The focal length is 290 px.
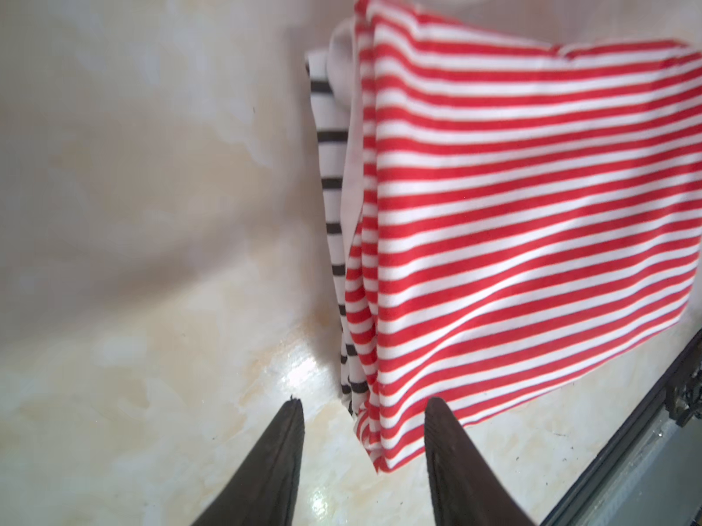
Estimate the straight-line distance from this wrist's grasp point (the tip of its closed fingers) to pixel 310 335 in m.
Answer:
0.07

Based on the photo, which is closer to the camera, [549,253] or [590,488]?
[549,253]

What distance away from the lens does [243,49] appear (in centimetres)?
12.0

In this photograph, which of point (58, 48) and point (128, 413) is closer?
point (58, 48)

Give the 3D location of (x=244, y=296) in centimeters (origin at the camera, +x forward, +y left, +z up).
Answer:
(14.2, 5.0, -1.5)

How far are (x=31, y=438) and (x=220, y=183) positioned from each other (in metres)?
0.12

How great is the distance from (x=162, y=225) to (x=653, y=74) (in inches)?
9.56

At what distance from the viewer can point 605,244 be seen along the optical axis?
0.506ft

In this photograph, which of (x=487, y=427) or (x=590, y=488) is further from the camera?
(x=590, y=488)

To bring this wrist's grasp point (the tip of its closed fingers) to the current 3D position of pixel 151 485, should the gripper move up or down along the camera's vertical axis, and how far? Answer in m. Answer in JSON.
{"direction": "down", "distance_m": 0.048}

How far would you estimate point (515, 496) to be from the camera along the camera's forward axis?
0.28 m

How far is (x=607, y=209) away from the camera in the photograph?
151mm

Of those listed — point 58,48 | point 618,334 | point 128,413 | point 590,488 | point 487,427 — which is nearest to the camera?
point 58,48

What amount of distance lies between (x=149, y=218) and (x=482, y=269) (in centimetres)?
14.2

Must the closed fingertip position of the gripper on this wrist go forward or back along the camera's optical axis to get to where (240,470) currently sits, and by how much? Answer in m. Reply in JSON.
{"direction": "back", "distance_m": 0.028}

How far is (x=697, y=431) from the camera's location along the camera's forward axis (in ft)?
1.66

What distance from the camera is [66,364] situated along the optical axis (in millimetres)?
119

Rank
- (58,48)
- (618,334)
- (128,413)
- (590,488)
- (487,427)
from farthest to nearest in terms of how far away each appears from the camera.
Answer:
(590,488) → (487,427) → (618,334) → (128,413) → (58,48)

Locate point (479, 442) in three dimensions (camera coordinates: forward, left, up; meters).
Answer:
(0.243, -0.106, -0.138)

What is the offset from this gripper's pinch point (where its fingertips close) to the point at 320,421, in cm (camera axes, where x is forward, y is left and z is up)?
(7.8, 1.9, -3.8)

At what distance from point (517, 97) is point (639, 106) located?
82mm

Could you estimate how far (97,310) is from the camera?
0.12 metres

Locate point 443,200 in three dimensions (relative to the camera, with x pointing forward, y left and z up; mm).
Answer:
(118, -38, 24)

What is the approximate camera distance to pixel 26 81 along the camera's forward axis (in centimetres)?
9.8

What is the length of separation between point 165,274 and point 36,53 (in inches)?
3.10

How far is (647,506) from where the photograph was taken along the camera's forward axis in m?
0.46

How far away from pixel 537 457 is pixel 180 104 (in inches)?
15.20
